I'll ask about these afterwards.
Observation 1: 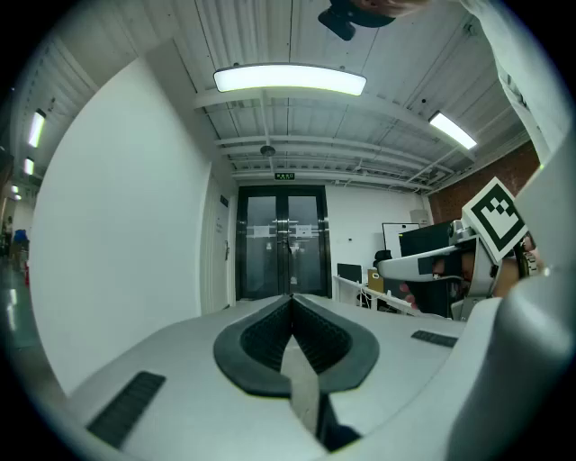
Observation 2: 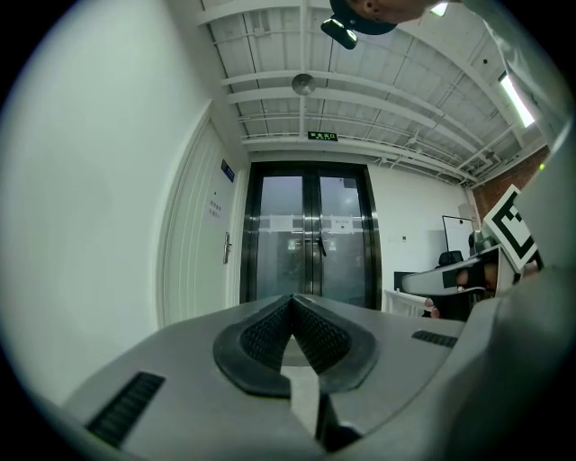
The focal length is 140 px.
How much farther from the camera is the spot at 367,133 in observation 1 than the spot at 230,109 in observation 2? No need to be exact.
0.5 m
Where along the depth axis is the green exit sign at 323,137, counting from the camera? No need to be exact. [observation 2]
Around 1.3 m
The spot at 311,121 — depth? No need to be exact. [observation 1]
Around 1.5 m
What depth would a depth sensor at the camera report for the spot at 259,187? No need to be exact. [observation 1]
Around 2.9 m
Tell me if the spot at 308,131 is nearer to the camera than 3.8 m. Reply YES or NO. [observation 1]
YES
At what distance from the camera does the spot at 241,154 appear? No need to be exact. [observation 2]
Around 1.6 m
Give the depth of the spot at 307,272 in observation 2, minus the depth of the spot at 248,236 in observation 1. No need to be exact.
-1.0 m
